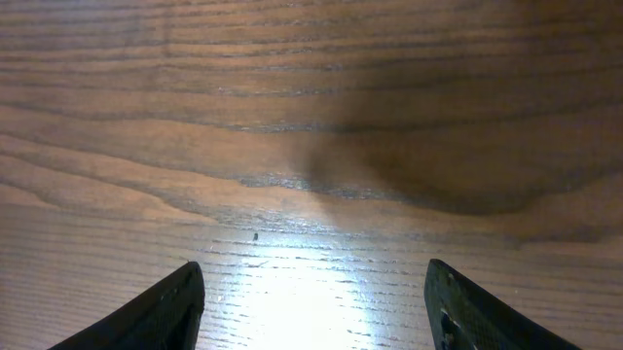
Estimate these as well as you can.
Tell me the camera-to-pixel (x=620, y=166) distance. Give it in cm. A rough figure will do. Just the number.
12
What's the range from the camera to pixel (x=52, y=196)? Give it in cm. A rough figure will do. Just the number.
18
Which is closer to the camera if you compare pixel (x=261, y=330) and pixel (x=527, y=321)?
pixel (x=527, y=321)
